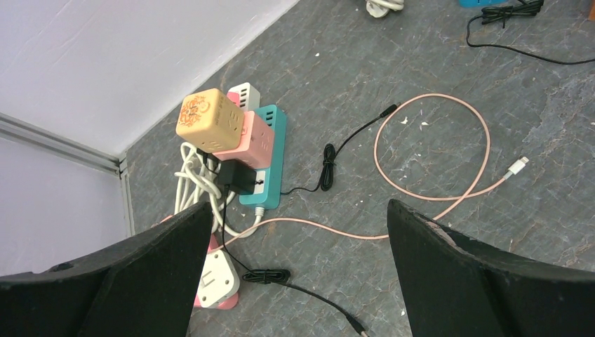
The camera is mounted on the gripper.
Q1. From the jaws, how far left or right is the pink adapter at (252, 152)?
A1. Left by 60 millimeters.

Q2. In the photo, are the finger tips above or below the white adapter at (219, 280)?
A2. Above.

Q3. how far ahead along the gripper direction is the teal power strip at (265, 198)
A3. 153 millimeters.

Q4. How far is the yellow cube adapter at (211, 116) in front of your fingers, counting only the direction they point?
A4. 184 millimeters.

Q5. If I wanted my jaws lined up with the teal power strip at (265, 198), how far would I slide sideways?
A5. Left by 47 millimeters.

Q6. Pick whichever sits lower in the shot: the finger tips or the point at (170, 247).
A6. The point at (170, 247).

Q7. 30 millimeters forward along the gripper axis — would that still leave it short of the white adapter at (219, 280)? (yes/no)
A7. Yes.

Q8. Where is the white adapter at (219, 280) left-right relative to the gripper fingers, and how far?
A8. Left by 103 millimeters.

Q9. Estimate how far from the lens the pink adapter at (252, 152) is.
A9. 392 millimeters.

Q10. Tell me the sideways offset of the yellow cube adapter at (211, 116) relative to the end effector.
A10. Left by 99 millimeters.

